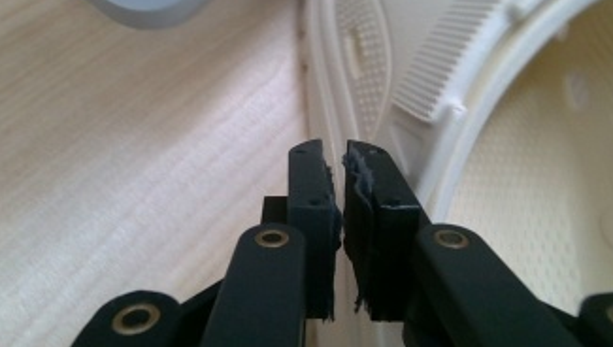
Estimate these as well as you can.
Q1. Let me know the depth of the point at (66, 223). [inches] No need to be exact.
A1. 5 inches

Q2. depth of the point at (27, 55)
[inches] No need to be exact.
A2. 6 inches

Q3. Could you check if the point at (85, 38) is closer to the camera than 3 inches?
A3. nope

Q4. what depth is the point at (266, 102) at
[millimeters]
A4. 164 millimeters

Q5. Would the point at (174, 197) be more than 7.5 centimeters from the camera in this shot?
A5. yep

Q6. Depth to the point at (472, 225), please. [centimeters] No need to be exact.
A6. 17 centimeters

